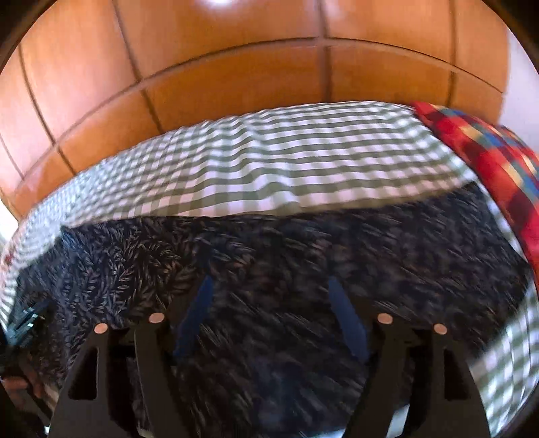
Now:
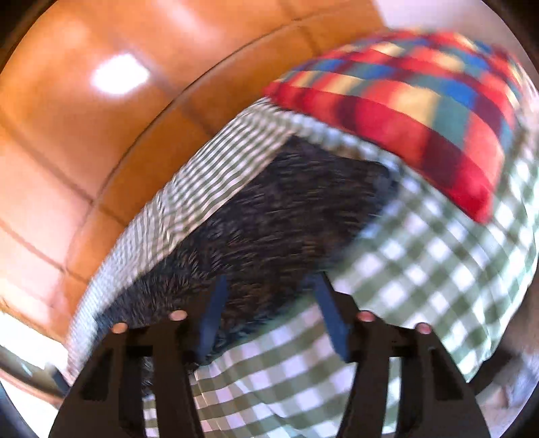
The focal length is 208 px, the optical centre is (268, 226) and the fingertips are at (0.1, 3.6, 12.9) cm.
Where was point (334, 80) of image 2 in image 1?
[506, 163]
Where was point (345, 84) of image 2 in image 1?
[517, 178]
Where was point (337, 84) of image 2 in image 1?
[511, 172]
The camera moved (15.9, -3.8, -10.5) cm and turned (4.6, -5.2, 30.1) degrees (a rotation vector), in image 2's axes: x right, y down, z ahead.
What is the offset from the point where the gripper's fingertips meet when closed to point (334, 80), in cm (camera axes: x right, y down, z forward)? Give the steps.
In image 1: (506, 163)
Lens distortion: too large to triangulate
Depth ≈ 22.1 cm
Right of the camera ≈ 8.9 cm
Down from the camera ≈ -19.9 cm
From the fingertips = (right, down, depth) - fingertips = (8.9, -19.9, 22.1) - (0.1, 3.6, 12.9) = (8.8, -23.5, 9.2) cm
Would the fingertips close on that exact spot? no
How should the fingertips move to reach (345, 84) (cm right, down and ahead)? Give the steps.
In image 1: (517, 178)
Lens distortion: too large to triangulate
Depth ≈ 20.0 cm
Right of the camera ≈ 9.5 cm
Down from the camera ≈ -17.5 cm
From the fingertips = (right, down, depth) - fingertips = (9.5, -17.5, 20.0) - (0.1, 3.6, 12.9) = (9.4, -21.1, 7.1) cm
Would the fingertips close on that exact spot? no
